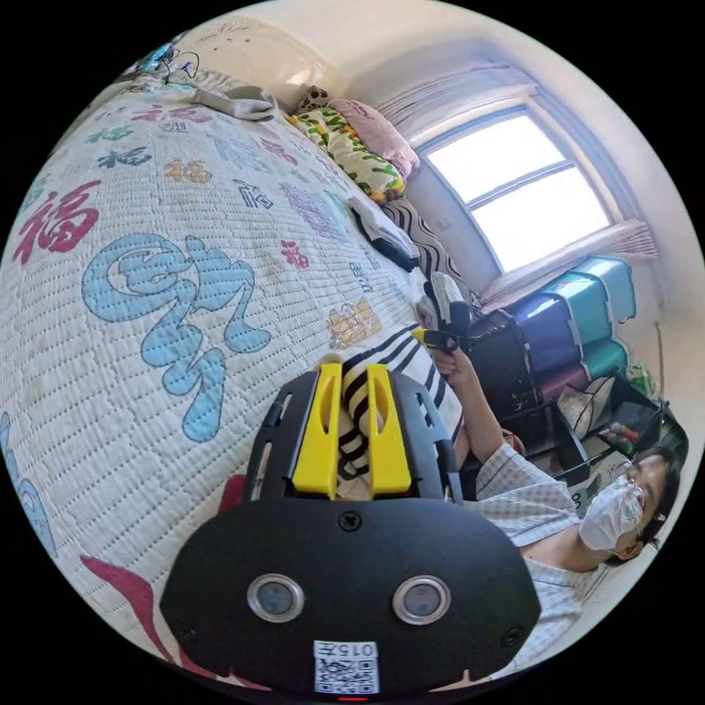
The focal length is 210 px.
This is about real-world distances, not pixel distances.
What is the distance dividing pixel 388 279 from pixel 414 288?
0.840ft

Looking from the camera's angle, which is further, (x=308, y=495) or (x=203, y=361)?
(x=203, y=361)

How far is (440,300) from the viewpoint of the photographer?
606 mm

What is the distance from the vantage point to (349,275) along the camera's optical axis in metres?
0.357

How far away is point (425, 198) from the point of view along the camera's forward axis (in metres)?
1.345

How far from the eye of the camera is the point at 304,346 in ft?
0.700

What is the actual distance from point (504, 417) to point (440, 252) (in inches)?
44.77

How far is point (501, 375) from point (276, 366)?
4.133 feet

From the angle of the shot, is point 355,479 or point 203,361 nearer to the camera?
point 203,361

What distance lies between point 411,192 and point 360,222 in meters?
1.319

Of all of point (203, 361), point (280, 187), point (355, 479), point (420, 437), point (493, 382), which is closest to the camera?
point (420, 437)

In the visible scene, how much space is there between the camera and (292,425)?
8.0 cm

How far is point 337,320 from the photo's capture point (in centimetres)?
27.8

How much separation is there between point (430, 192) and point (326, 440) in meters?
1.988

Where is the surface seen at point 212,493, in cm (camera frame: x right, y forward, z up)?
(-8.9, 9.3, -8.3)

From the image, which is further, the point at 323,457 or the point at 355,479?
the point at 355,479

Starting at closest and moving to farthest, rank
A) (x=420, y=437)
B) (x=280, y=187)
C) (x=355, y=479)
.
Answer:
(x=420, y=437) < (x=355, y=479) < (x=280, y=187)

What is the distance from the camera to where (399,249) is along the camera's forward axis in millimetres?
636

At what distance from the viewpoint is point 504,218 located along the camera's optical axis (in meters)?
1.252

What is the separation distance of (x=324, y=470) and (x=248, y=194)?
1.121 ft

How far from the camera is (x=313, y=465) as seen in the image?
0.066 metres

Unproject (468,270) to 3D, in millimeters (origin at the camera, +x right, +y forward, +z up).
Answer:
(898, 1409, 711)

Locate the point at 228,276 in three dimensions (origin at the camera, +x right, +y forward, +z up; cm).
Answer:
(-12.2, 16.5, 7.9)
